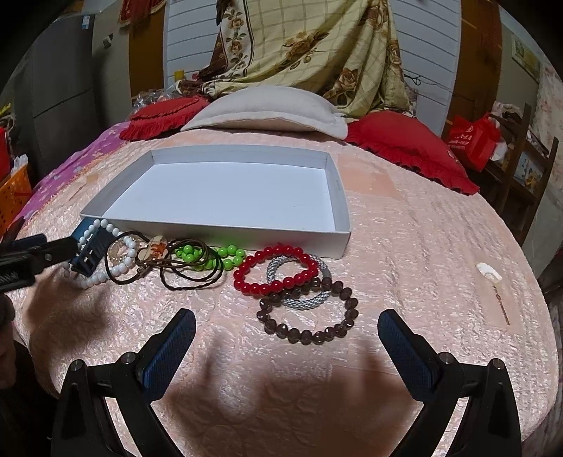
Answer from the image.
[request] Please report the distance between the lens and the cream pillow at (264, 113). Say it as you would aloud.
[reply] forty-four centimetres
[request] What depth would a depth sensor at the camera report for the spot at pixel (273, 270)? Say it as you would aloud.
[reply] nineteen centimetres
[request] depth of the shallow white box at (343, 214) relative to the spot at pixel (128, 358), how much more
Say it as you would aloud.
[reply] sixteen centimetres
